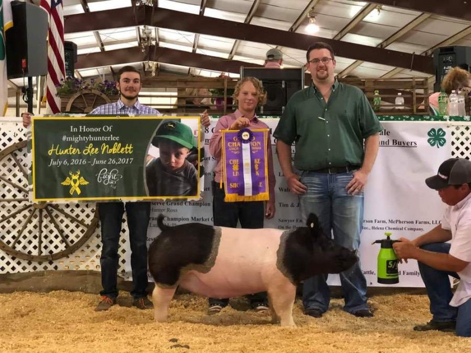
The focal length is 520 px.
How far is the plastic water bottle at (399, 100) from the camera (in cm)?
652.9
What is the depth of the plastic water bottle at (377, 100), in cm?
574.6
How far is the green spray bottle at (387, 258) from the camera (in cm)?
346.1
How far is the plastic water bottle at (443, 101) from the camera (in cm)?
478.5
